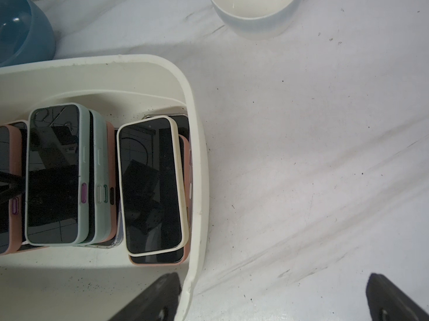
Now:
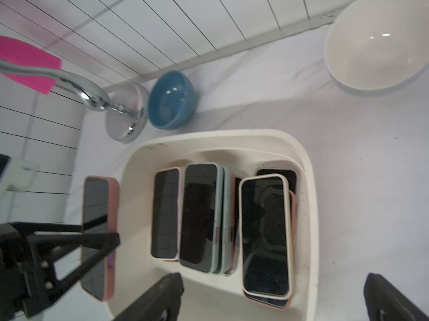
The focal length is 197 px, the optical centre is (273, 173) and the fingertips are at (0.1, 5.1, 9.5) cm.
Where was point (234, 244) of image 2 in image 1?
[117, 209]
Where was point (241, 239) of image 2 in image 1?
[123, 201]
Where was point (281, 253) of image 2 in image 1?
[171, 202]
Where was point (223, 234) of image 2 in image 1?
[95, 192]
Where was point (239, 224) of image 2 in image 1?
[119, 181]
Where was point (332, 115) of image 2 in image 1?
[225, 60]
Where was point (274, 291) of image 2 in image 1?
[165, 244]
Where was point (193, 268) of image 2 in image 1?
[53, 244]
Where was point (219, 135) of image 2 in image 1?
[76, 63]
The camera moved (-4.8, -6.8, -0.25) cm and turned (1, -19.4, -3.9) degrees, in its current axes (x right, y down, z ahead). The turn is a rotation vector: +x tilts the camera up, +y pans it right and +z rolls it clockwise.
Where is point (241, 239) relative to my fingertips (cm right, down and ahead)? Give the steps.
In image 1: (123, 201)
Lens distortion: small
Without the rotation = (123, 201) rotated by (-1, 19.4, 3.9) degrees = (208, 193)
Shift in y = 193 − 239 = -46 px
Pixels from centre = 193 − 173 = 20 px
Depth = (focal length × move down − pixels from centre × move ahead) ÷ shift = (197 × (-6.8) − 20 × (-0.25)) ÷ (-46) = (-1339.6 − (-5)) ÷ (-46) = -1334.6 ÷ (-46) = 29.0 cm
Right of the camera ≈ -4.8 cm
Down from the camera ≈ 9.2 cm
Offset = (right, down, depth) − fingertips = (-4.8, 9.2, 29.0) − (0.1, 5.1, 9.5) = (-4.9, 4.1, 19.5) cm
Between the fingers? no
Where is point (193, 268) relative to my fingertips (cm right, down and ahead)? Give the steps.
In image 1: (53, 244)
Lens distortion: small
Without the rotation = (53, 244) rotated by (-1, 19.4, 3.9) degrees = (161, 221)
Shift in y = 221 − 268 = -47 px
Pixels from centre = 221 − 173 = 48 px
Depth = (focal length × move down − pixels from centre × move ahead) ÷ shift = (197 × (-6.8) − 48 × (-0.25)) ÷ (-47) = (-1339.6 − (-12)) ÷ (-47) = -1327.6 ÷ (-47) = 28.2 cm
Right of the camera ≈ -11.5 cm
Down from the camera ≈ 12.8 cm
Offset = (right, down, depth) − fingertips = (-11.5, 12.8, 28.2) − (0.1, 5.1, 9.5) = (-11.6, 7.7, 18.7) cm
Between the fingers? no
